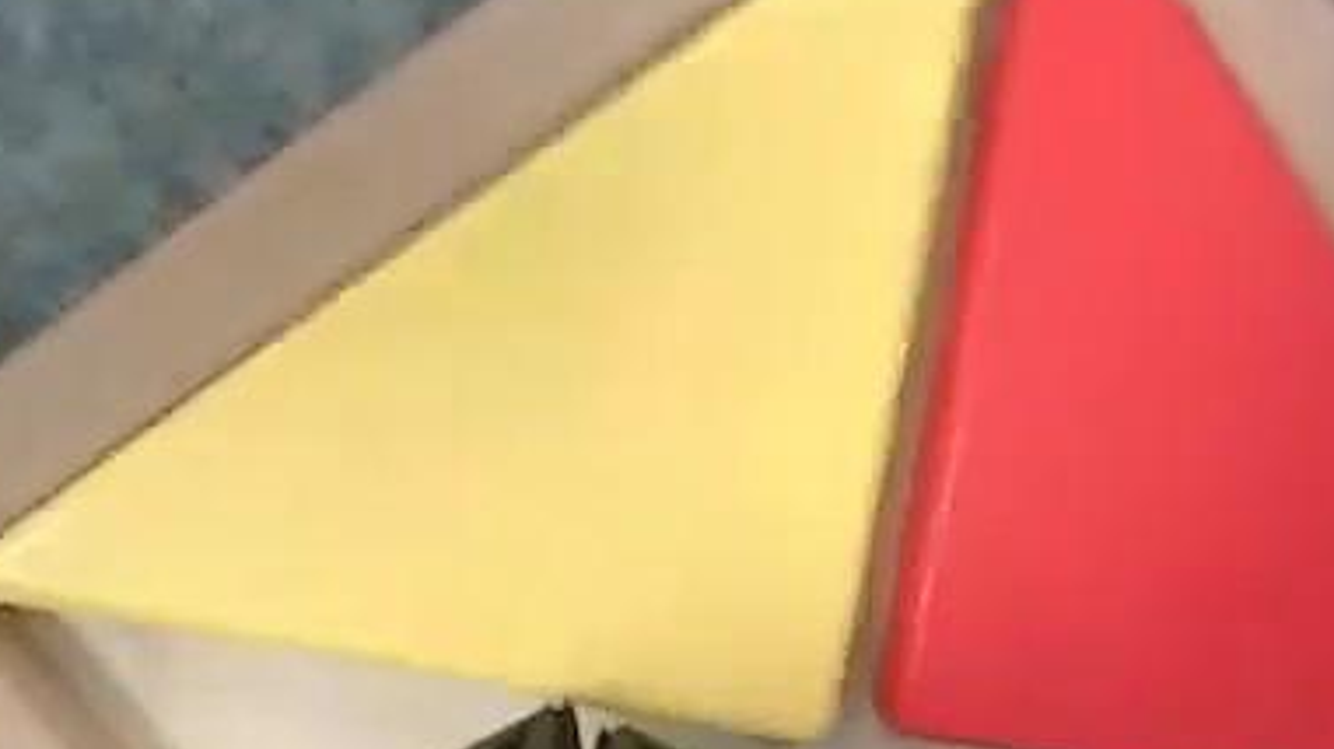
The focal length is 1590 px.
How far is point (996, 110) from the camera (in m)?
0.125
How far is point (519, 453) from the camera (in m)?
0.129
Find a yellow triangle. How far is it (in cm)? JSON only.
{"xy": [568, 446], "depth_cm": 12.9}
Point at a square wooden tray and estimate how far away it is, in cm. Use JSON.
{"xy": [397, 169], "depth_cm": 12.4}
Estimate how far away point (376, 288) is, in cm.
12.7
